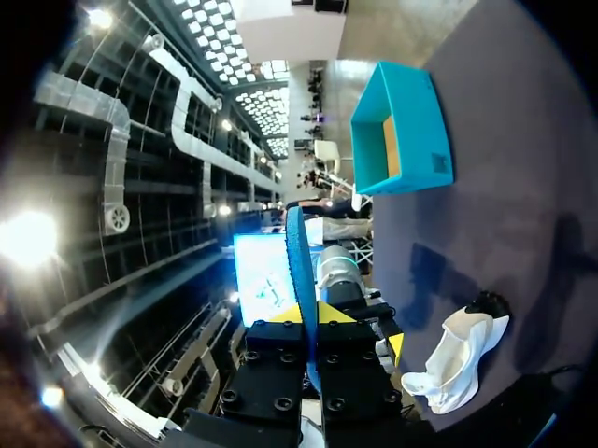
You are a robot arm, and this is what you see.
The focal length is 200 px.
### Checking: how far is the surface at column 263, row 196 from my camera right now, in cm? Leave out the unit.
717.4

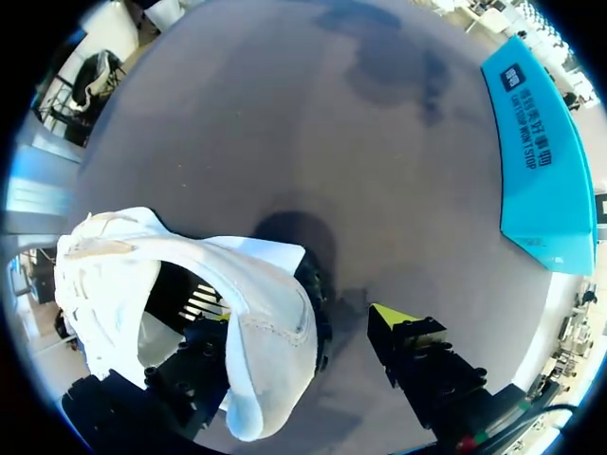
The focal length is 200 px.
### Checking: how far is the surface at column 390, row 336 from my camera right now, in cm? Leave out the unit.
7.8

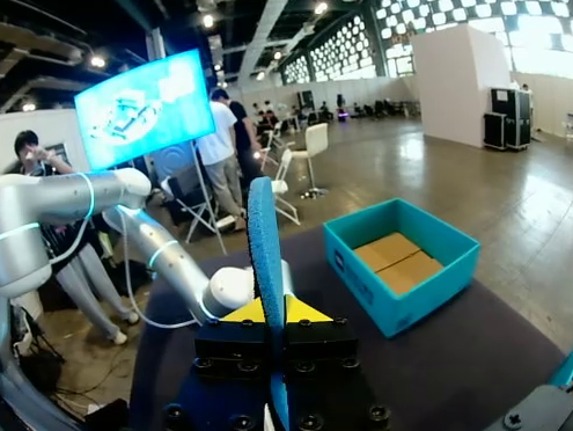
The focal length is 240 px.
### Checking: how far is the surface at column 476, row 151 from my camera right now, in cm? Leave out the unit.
370.5

